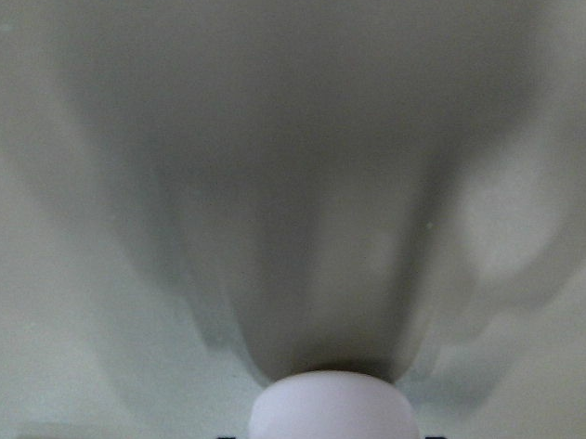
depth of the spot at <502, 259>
approx. 108mm

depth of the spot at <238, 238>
approx. 107mm

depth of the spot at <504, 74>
approx. 75mm

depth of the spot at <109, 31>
approx. 73mm

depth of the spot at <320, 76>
approx. 77mm

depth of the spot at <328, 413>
approx. 124mm

